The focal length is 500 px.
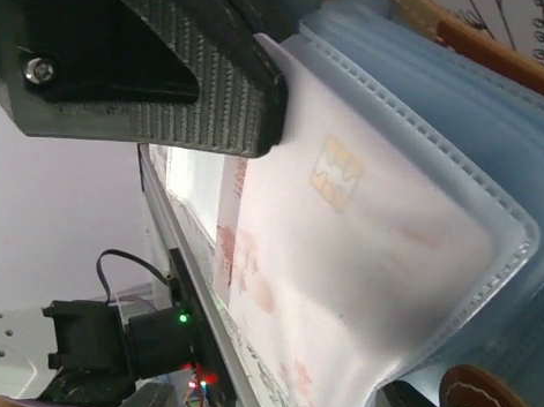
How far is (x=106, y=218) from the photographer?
0.752 meters

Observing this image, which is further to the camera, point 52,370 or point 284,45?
point 52,370

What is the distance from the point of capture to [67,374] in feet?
1.312

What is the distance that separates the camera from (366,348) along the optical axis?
0.087 m

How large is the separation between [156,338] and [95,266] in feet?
1.247

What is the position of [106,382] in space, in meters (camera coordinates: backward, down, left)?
(-0.420, 0.155, 0.143)

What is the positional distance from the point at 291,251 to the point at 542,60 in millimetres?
64

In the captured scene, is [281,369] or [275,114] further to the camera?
[281,369]

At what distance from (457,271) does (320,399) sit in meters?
0.050

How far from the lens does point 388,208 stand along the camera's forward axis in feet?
0.245

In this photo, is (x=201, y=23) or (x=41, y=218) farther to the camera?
(x=41, y=218)

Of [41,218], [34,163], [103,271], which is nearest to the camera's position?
[34,163]

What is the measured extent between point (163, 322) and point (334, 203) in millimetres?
416

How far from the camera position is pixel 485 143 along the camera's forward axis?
0.070 m

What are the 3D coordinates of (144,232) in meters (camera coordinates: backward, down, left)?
(-0.795, 0.047, 0.204)

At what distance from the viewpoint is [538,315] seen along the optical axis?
76 mm

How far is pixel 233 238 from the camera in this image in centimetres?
11.5

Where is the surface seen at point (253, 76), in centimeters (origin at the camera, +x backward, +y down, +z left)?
(-8.3, -2.1, 0.3)

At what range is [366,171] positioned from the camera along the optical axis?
0.249ft

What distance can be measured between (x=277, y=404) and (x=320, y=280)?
0.249 m

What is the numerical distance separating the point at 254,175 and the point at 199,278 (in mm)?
400

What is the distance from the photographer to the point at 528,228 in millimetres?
61

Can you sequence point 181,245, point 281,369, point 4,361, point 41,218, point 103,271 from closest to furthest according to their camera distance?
point 281,369 < point 4,361 < point 181,245 < point 41,218 < point 103,271
